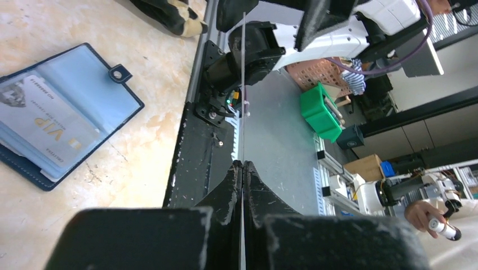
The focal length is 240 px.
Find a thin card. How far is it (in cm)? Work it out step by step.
Pixel: (37, 115)
Endpoints: (24, 139), (61, 99)
Span in the image = √((61 - 24)² + (139 - 99)²) = 54 px
Actual span ≈ 5.3 cm
Distance = focal length × actual span / span in the image = 240 × 5.3 / 54 = 23.6 cm
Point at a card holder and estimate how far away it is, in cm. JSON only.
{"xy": [69, 101], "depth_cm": 25.9}
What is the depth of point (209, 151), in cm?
41.6
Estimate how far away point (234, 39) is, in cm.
39.2
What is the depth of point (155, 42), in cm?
40.4
